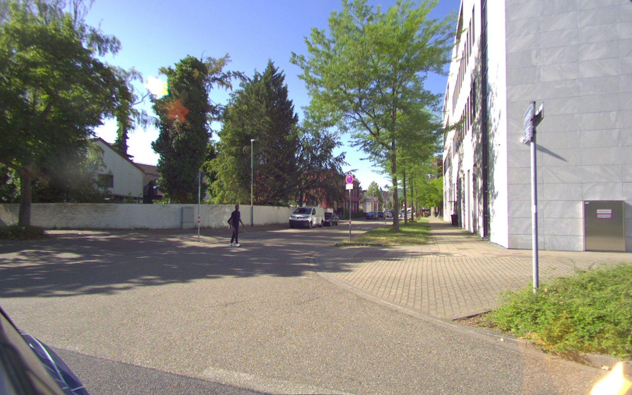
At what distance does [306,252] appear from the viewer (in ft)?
39.8

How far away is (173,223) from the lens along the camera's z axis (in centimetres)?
2147

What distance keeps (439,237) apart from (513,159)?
24.1 feet

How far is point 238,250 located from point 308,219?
1589 centimetres

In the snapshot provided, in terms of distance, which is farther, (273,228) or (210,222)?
(273,228)

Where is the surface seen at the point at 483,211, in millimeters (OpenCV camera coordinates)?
(9172, 795, 17479)

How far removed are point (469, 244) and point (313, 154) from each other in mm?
25547

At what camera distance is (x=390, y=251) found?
39.0ft

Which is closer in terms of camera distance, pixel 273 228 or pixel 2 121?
pixel 2 121

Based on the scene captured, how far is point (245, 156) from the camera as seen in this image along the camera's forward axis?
1142 inches

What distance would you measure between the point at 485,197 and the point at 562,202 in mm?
5842

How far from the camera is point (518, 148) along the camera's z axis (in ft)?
39.2

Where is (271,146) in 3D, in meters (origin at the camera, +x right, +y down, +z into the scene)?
(-4.33, -5.29, 35.97)

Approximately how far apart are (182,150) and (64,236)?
829 centimetres

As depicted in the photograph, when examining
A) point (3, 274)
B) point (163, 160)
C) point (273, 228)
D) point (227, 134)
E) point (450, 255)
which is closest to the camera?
point (3, 274)

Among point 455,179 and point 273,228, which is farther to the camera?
point 455,179

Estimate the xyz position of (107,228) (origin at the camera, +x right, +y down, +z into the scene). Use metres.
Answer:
(-12.35, 1.90, 19.91)

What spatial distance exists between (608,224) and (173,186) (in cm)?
2239

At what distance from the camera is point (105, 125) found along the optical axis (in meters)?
14.3

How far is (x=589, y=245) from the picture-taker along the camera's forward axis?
11069mm

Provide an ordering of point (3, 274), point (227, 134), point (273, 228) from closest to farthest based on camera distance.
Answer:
point (3, 274) → point (273, 228) → point (227, 134)

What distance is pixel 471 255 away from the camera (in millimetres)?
10396

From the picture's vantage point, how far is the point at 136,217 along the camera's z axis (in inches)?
805
